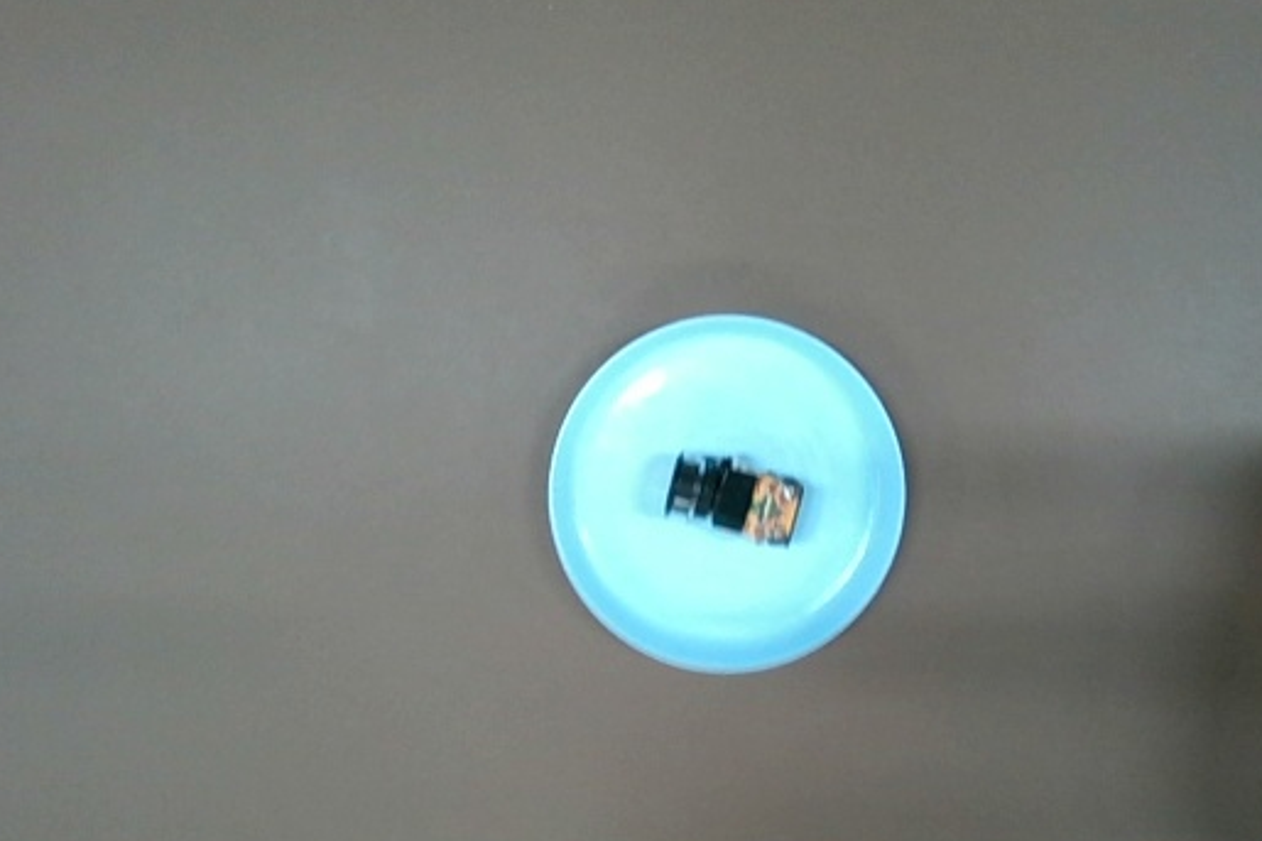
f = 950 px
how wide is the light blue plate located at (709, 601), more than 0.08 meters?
Yep
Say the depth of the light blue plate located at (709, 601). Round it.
About 0.52 meters
